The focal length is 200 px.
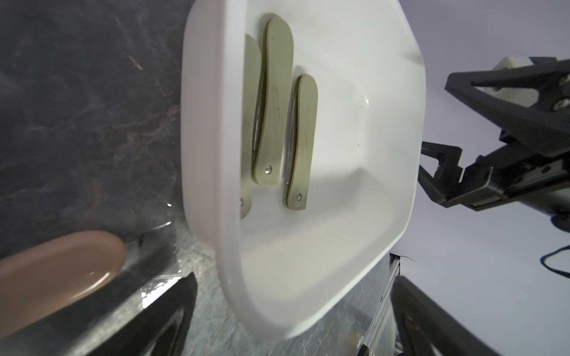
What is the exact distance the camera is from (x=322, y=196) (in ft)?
0.650

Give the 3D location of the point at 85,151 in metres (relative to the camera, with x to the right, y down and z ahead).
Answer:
(-0.077, -0.009, 0.076)

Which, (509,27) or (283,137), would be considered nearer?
(283,137)

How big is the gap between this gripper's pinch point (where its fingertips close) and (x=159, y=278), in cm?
6.4

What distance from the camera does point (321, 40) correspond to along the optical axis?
0.161 m

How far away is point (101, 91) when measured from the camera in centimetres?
7.8

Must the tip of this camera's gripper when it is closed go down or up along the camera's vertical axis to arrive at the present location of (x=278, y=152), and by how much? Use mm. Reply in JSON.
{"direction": "up", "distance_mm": 66}

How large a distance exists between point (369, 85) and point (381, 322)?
468 millimetres

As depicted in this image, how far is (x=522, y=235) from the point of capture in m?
0.317

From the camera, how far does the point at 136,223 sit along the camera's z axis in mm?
90

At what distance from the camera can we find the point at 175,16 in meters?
0.093

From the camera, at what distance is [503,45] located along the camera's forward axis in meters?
0.269

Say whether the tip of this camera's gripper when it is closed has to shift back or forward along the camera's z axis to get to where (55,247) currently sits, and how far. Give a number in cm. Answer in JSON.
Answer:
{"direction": "back", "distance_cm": 2.3}

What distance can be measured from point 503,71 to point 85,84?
0.241 meters

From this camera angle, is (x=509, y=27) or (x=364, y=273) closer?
(x=364, y=273)

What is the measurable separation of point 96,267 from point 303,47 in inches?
6.76

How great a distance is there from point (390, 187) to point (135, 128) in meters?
0.225

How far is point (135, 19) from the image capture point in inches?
3.26

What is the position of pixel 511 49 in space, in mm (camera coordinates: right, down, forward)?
(299, -158, 266)

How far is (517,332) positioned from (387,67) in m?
0.569

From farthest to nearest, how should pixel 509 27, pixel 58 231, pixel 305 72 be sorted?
pixel 509 27 > pixel 305 72 > pixel 58 231

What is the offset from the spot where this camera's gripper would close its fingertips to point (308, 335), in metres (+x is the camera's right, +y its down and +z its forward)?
(0.022, 0.110, 0.119)

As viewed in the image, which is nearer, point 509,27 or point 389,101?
point 389,101

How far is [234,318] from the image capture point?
0.451ft

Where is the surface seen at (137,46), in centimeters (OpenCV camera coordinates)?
(-6.3, -5.1, 8.4)

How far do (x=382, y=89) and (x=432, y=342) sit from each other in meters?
0.207

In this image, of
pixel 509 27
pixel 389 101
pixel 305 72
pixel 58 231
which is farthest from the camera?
pixel 509 27
